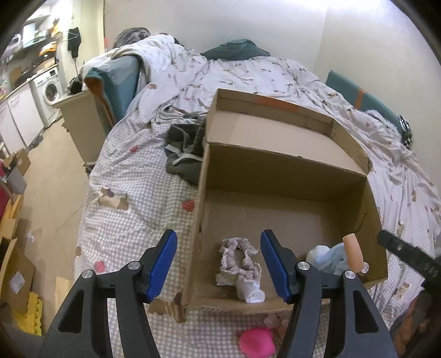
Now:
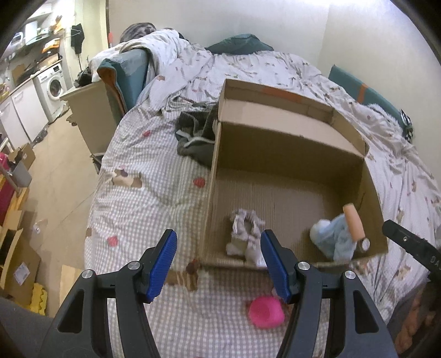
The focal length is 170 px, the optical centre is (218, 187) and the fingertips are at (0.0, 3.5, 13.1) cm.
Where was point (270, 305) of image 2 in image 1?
[260, 341]
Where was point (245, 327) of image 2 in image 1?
[235, 356]
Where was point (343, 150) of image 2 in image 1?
[344, 170]
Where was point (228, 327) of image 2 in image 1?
[218, 356]
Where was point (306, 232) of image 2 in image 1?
[301, 257]
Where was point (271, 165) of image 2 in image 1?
[265, 186]
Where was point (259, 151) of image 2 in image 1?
[252, 172]
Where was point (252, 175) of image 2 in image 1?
[245, 197]
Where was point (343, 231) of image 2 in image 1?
[342, 262]
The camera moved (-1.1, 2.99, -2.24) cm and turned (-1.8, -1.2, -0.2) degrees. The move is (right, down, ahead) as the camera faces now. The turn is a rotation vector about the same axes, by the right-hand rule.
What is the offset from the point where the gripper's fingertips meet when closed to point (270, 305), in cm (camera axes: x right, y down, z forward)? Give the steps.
In image 1: (260, 341)
Lens distortion: too large to triangulate
Estimated depth ≈ 16.2 cm
Right of the camera ≈ 6.2 cm
Down from the camera ≈ 14.3 cm
Offset = (right, down, depth) - fingertips = (6.2, 14.3, 16.2) - (0.0, 3.5, 13.1) = (6.2, 10.8, 3.1) cm
Between the fingers? no
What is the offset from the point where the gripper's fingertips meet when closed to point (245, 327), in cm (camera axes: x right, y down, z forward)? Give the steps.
In image 1: (235, 356)
Lens distortion: too large to triangulate
Estimated depth ≈ 16.1 cm
Right of the camera ≈ 3.4 cm
Down from the camera ≈ 18.0 cm
Offset = (right, down, depth) - fingertips = (3.4, 18.0, 16.1) - (0.0, 3.5, 13.1) = (3.4, 14.5, 3.0) cm
Between the fingers? no
